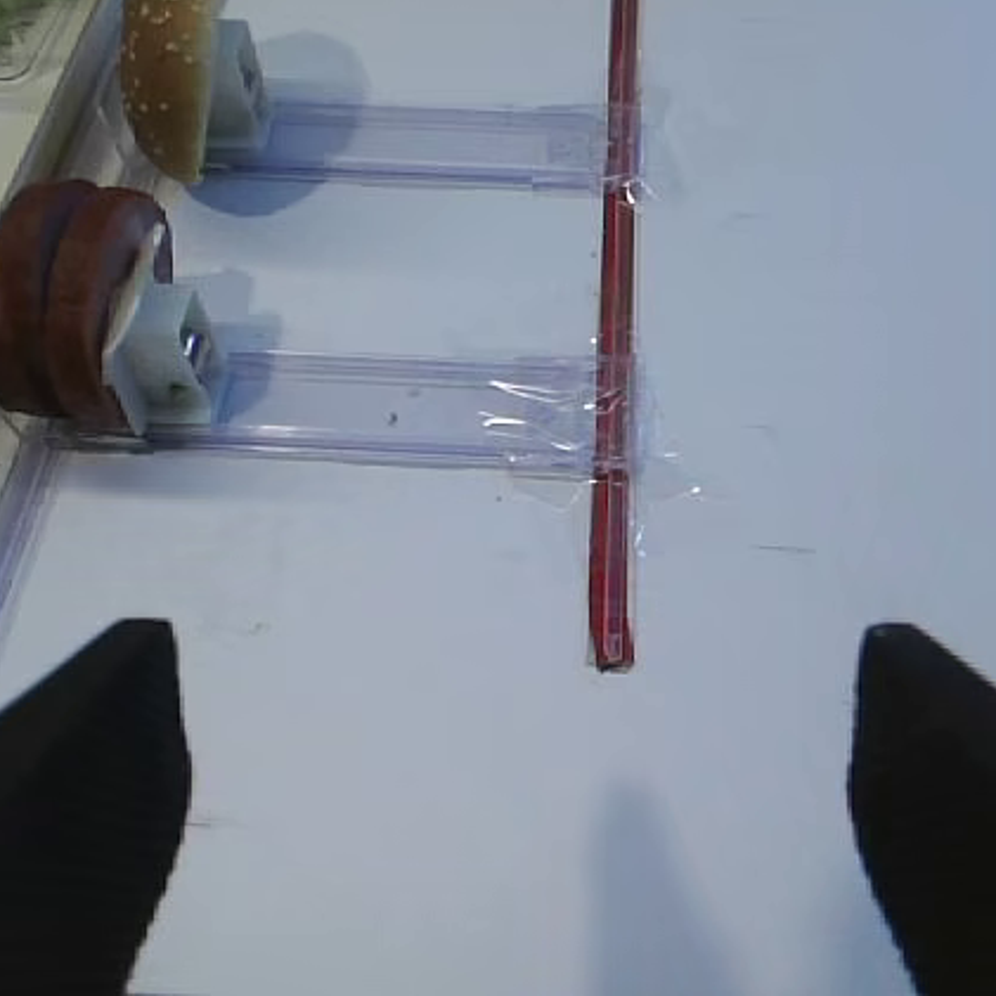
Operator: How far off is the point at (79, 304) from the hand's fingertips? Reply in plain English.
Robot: The gap between the jaw tips and the point at (79, 304) is about 8.5 inches.
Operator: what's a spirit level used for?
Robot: checking if something is level
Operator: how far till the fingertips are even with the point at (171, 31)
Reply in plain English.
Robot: The along-axis distance from the fingertips to the point at (171, 31) works out to 9.7 inches.
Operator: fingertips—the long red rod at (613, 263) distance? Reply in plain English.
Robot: The Euclidean distance from the gripper fingertips to the long red rod at (613, 263) is 10.7 inches.
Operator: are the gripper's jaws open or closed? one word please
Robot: open
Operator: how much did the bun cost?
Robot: can't tell from a photo
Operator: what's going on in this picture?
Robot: a gripper with two dark fingers is over a white surface that has a red strip, clear plastic tracks, and what look like a sesame bun and brown patties at the left.
